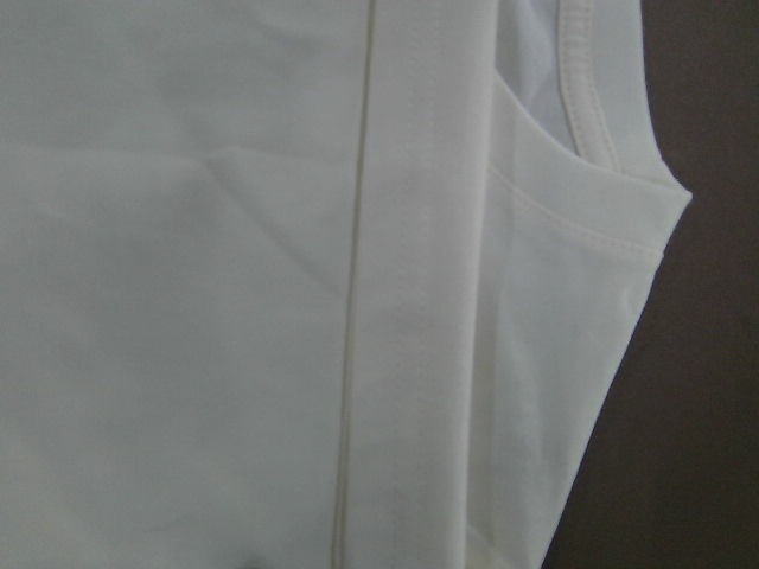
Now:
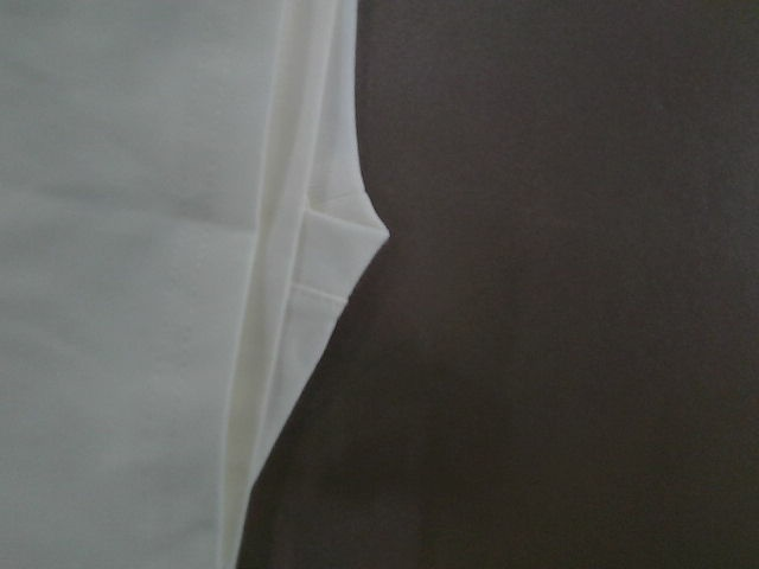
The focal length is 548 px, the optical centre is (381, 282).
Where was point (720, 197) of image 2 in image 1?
out of view
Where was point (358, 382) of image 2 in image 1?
[674, 327]
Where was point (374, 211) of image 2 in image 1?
[673, 177]
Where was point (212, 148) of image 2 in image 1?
[546, 129]
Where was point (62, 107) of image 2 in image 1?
[433, 104]
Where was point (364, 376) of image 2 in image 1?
[679, 322]
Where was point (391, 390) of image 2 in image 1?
[703, 335]
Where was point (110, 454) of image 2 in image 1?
[486, 389]
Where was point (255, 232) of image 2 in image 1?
[583, 197]
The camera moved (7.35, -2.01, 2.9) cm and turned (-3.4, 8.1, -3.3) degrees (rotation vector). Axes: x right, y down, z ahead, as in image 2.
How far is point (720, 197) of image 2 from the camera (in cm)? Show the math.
Match in image 1: out of view, so can't triangulate
Depth ≈ 19.8 cm
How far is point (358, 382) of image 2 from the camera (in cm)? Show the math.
Match in image 1: (674, 327)
Lens distortion: small
Without the rotation = (674, 327) rotated by (3.4, -8.1, 3.3) degrees = (578, 306)
Disparity in x = 578 - 358 = 220 px
Pixels from centre = 578 - 381 = 197 px
Depth = (focal length × move right - pixels from centre × move ahead) / disparity = (548 × 7.35 - 197 × 2.9) / 220 = (4027.8 - 571.3) / 220 = 3456.5 / 220 = 15.7 cm
